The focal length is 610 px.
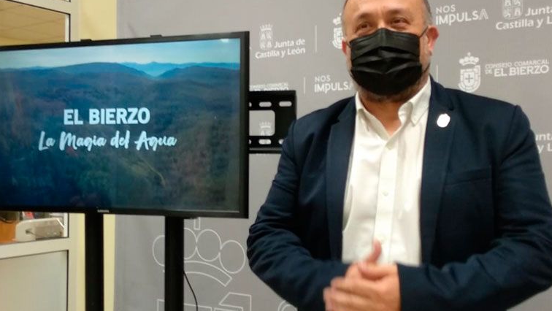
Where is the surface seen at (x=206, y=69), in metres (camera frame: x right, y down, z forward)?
(-0.18, -0.22, 1.59)

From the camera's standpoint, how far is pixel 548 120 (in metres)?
1.84

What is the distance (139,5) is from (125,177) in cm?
125

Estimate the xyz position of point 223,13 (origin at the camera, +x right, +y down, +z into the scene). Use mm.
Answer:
(-212, -568, 2435)

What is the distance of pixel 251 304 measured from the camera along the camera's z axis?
2.35 metres

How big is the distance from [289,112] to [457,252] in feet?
2.24

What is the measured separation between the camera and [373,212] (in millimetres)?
1264

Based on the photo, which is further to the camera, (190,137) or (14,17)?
(14,17)

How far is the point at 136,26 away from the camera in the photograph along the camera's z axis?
105 inches

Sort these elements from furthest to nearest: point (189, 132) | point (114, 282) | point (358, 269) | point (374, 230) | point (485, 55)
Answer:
point (114, 282), point (485, 55), point (189, 132), point (374, 230), point (358, 269)

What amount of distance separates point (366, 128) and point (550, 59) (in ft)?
2.71

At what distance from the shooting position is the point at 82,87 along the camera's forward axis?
1.69 meters

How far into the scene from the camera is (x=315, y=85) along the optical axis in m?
2.23

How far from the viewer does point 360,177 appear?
50.5 inches

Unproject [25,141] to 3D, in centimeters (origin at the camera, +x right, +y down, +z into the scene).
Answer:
(-72, -4, 173)

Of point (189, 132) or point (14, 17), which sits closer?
point (189, 132)

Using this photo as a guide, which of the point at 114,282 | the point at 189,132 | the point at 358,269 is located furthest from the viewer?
the point at 114,282

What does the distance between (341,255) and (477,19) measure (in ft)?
3.47

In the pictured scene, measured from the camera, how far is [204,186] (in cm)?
159

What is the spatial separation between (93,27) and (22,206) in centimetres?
136

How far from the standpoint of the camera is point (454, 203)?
46.5 inches

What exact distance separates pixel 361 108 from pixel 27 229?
1.94 m
